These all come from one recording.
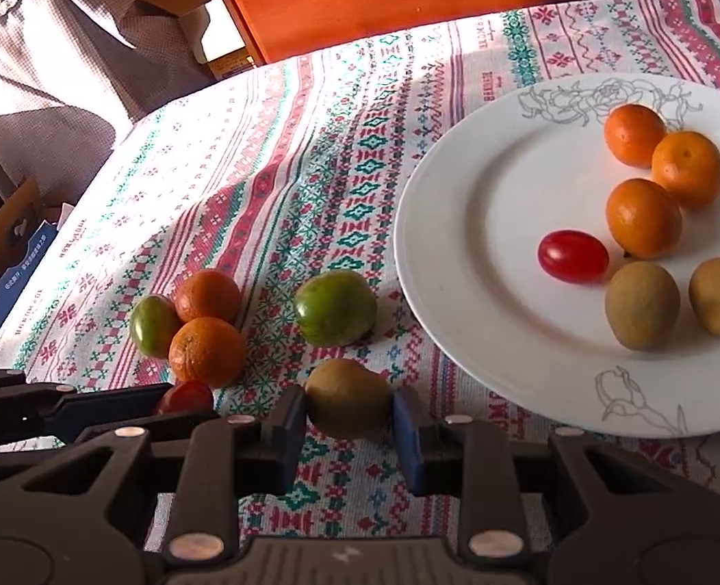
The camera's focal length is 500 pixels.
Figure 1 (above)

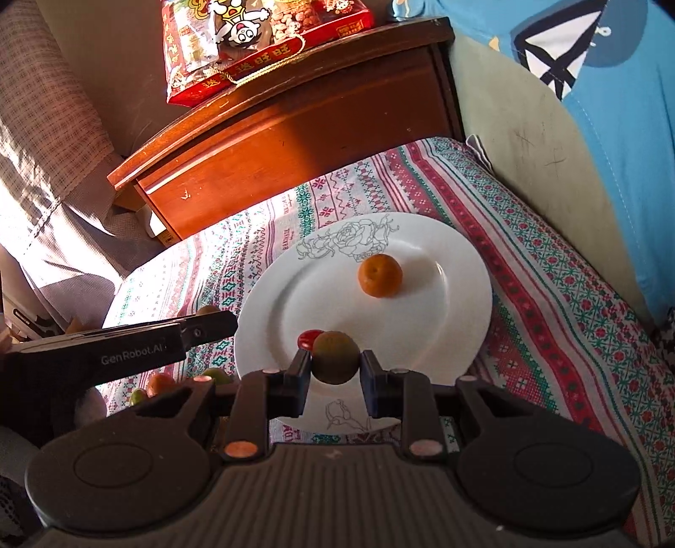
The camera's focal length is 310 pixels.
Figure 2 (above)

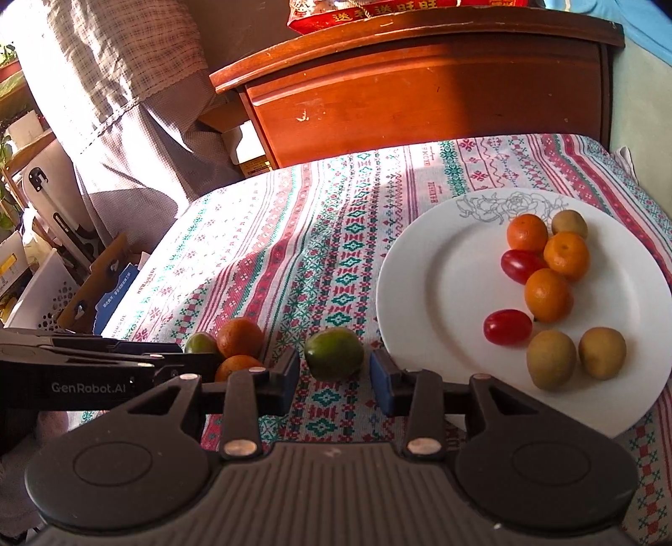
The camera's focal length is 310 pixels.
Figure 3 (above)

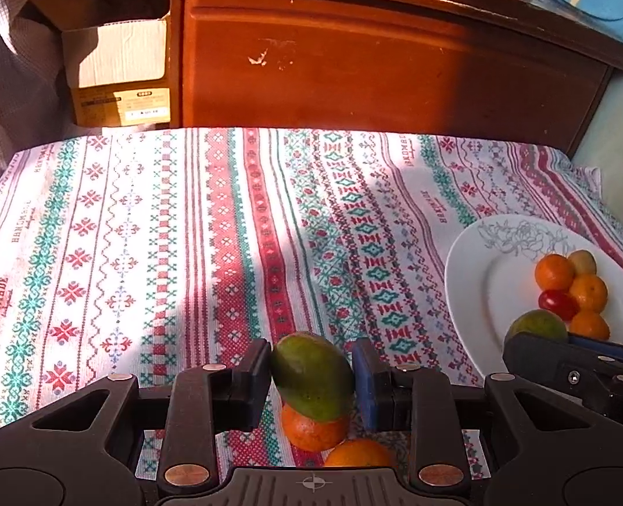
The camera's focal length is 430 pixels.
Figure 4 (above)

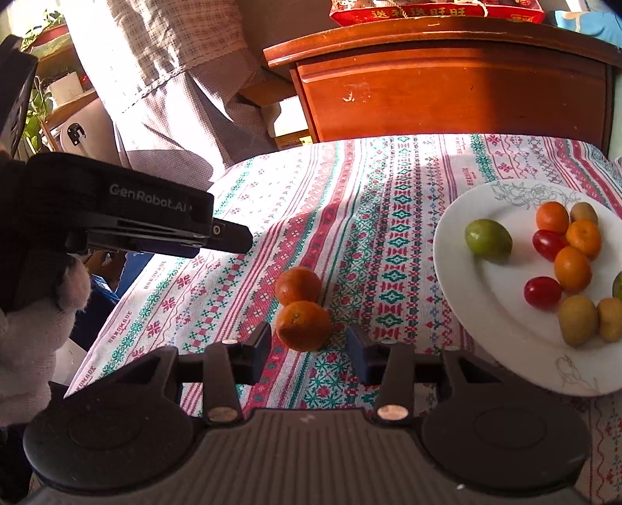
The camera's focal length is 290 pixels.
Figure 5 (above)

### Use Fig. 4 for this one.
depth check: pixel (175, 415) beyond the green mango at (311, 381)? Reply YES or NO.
NO

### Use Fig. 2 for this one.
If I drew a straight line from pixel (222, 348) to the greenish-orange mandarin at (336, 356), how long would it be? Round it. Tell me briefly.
About 17 centimetres apart.

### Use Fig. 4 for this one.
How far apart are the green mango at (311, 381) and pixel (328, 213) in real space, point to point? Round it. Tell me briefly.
Estimated: 19 centimetres.

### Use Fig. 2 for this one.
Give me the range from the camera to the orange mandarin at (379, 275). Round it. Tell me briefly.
Close to 22 centimetres.

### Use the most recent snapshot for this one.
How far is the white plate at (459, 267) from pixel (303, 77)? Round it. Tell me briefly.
Approximately 32 centimetres.

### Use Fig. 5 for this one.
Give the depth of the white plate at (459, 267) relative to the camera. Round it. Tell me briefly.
Close to 17 centimetres.

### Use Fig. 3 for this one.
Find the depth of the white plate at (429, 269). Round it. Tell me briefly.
Depth: 20 centimetres.

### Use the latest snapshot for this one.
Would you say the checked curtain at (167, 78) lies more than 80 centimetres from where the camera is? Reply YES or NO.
NO

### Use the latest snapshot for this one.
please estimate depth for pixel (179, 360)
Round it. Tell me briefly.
The depth is 8 centimetres.

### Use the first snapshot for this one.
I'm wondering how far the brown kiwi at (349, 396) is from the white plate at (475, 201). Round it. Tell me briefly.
12 centimetres

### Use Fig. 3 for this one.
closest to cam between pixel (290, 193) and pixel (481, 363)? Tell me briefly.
The closer one is pixel (481, 363).

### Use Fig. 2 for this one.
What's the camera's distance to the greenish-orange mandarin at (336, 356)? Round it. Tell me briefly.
Close to 14 centimetres.

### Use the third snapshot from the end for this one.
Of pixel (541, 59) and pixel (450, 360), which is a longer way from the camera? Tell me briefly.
Pixel (541, 59) lies farther out.

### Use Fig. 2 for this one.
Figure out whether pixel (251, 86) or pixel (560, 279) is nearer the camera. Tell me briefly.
Pixel (560, 279) sits closer.

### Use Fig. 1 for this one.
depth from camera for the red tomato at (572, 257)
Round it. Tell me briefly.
Roughly 17 centimetres from the viewpoint.

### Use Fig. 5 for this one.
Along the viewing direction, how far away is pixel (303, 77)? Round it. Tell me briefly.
Estimated at 33 centimetres.

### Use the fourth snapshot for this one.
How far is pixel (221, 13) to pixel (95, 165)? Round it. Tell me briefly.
I get 15 centimetres.

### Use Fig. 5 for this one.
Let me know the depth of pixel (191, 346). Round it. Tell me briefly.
20 centimetres from the camera.

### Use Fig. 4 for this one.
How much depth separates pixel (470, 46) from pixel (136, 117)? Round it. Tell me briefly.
Around 15 centimetres, I think.

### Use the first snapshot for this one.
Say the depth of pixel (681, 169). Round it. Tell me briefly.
Pixel (681, 169) sits about 17 centimetres away.

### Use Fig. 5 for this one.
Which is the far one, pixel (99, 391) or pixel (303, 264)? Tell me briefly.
Pixel (303, 264), by depth.

